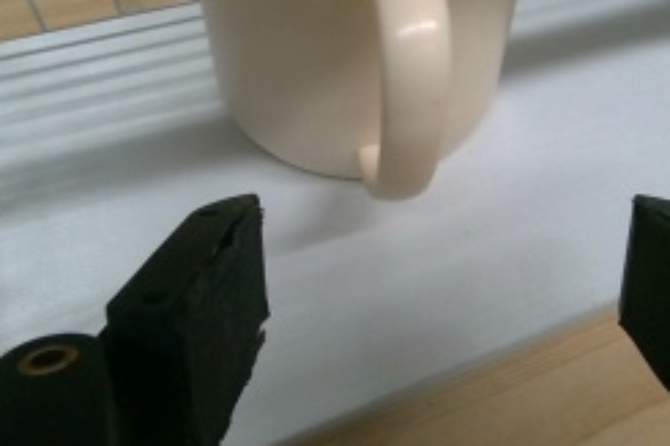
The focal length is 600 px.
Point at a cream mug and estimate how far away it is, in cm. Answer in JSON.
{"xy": [354, 15], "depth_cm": 11.8}
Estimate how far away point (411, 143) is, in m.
0.108
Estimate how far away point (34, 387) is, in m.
0.061
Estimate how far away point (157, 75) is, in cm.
18.9
